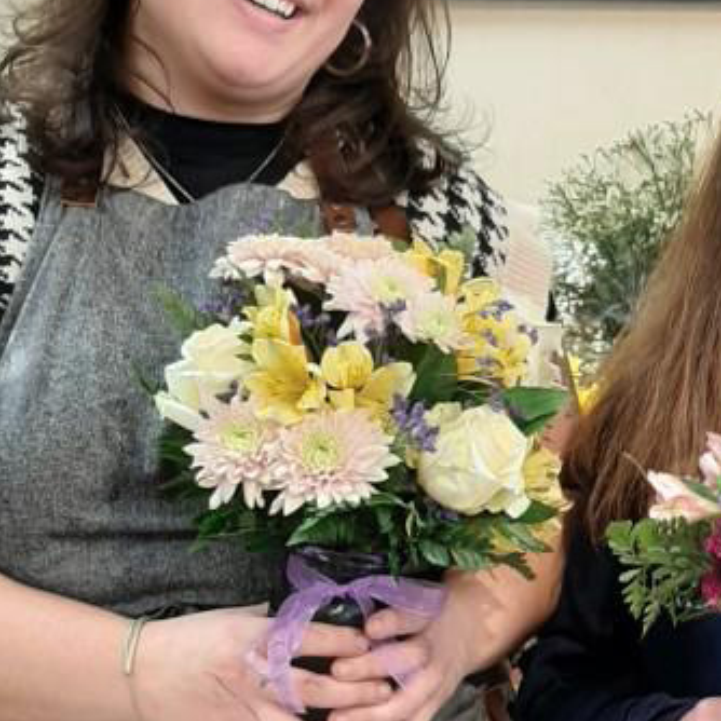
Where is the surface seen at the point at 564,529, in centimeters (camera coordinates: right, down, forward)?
(19, 16, 122)

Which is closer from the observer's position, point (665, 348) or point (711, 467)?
point (711, 467)

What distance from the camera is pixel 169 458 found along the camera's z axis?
92 centimetres

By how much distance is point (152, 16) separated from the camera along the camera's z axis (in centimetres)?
109

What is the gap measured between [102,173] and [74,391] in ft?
0.61

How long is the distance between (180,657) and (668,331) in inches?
20.9

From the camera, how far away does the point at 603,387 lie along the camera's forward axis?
1286mm

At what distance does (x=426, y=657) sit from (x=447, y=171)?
44 cm

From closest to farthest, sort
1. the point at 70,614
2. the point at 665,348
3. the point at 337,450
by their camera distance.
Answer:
the point at 337,450 < the point at 70,614 < the point at 665,348

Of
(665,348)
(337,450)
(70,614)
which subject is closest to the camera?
(337,450)

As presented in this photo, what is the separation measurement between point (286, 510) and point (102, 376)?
0.81 feet

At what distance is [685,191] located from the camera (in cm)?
211

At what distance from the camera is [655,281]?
1.28m

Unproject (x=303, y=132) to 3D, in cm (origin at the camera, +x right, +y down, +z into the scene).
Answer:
(-5, -20, 115)

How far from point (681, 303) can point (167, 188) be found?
18.9 inches

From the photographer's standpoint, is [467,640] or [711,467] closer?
[711,467]

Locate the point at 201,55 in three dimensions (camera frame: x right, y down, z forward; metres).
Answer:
(-0.13, -0.25, 1.05)

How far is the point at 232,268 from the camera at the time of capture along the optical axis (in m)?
0.93

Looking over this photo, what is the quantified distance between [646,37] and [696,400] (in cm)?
131

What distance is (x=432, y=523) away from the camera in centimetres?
88

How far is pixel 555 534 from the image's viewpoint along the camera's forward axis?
45.3 inches

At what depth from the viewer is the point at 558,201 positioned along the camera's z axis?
2.30 meters

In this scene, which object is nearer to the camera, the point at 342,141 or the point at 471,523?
the point at 471,523
